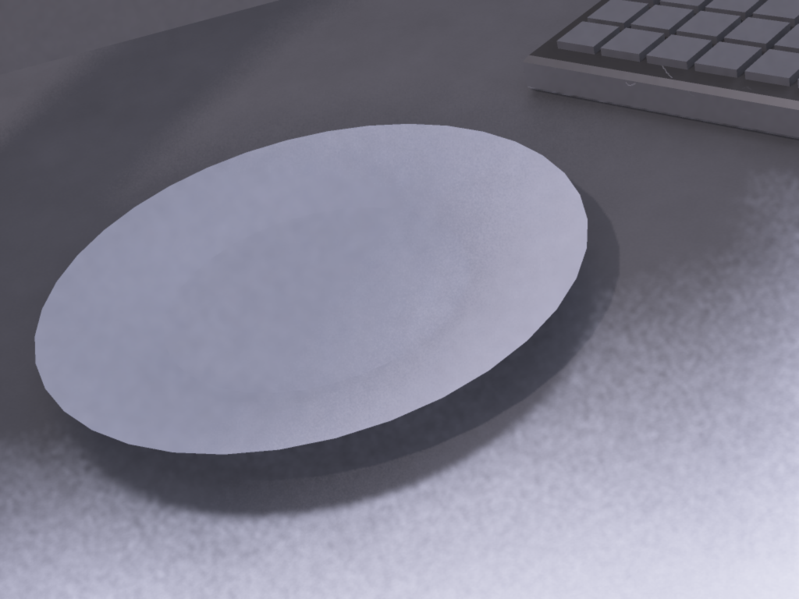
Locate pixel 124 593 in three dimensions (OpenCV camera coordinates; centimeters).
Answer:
(-6.8, 7.3, 36.8)

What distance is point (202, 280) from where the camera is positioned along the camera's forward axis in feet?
1.557

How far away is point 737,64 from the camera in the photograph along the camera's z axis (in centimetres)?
48.8

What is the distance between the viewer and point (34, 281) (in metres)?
0.505

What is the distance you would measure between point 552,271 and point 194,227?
133 millimetres

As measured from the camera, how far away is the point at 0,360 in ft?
1.539

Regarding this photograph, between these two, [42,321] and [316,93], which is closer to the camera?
[42,321]

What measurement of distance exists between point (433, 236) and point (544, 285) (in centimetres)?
6.1

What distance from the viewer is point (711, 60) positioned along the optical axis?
0.495 m

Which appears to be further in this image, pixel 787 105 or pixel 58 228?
pixel 58 228

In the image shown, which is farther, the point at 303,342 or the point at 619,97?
the point at 619,97

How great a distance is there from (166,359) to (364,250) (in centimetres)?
7.2

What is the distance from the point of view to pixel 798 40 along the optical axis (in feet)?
1.616

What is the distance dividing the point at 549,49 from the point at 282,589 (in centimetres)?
25.2

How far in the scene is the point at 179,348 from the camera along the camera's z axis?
0.446m

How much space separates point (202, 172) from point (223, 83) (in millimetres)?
102

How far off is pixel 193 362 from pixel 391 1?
0.253 m

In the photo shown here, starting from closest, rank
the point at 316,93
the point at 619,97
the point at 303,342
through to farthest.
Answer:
the point at 303,342, the point at 619,97, the point at 316,93

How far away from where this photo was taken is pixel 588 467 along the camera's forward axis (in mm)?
370

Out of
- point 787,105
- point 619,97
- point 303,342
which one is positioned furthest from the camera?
point 619,97

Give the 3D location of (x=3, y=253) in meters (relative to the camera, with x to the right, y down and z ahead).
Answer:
(-0.140, -0.016, 0.526)

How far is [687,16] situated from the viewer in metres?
0.527

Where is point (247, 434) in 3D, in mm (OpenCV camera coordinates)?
(-40, 35, 389)
